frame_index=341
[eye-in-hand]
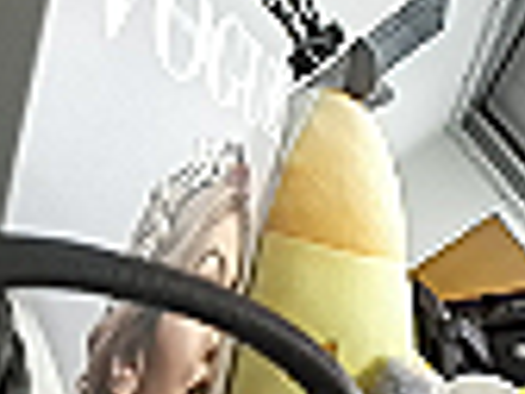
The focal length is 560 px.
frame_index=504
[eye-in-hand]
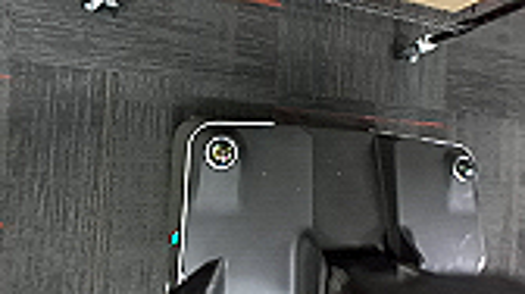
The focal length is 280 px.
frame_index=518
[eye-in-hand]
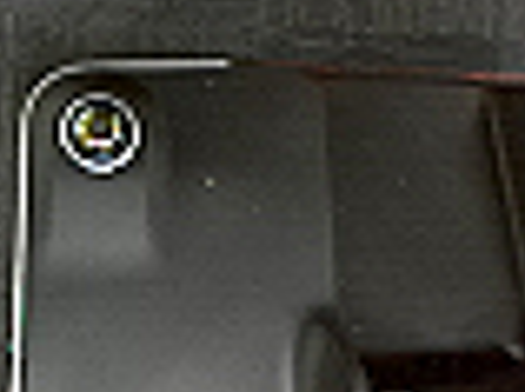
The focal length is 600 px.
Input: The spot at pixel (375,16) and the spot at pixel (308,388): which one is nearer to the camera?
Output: the spot at pixel (308,388)
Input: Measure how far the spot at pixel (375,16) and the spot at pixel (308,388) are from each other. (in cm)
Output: approximately 55 cm
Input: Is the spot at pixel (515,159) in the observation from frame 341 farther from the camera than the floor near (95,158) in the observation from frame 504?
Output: yes
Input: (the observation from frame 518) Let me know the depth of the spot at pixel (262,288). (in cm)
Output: approximately 44 cm
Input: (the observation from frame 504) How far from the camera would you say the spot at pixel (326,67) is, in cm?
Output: approximately 85 cm
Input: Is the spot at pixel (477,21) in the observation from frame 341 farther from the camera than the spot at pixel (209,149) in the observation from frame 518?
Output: yes
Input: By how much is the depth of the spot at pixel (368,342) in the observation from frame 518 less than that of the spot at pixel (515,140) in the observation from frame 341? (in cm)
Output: 325 cm
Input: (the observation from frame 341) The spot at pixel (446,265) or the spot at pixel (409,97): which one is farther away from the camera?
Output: the spot at pixel (446,265)
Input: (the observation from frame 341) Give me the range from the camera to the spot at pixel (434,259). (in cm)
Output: approximately 366 cm
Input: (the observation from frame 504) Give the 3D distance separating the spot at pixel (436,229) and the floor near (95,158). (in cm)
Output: approximately 78 cm
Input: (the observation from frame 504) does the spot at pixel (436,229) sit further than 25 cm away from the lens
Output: yes
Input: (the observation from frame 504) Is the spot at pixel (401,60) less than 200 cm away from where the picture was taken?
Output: yes
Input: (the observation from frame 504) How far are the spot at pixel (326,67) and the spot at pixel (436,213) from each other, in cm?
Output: approximately 50 cm
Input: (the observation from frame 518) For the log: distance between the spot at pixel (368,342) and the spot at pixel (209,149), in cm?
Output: approximately 20 cm
